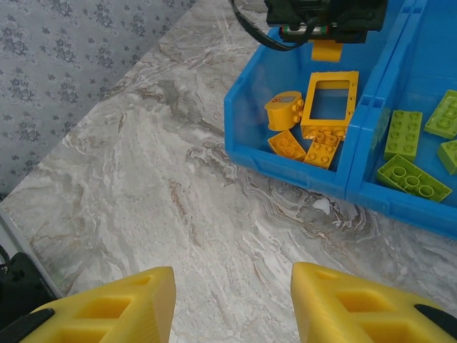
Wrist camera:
Starting from the centre of the picture, which direction leads away from the long green lego at (x=398, y=174), left or right? left
As a diptych made by cutting this image in two, which panel omits the long green lego at (x=398, y=174), left or right? left
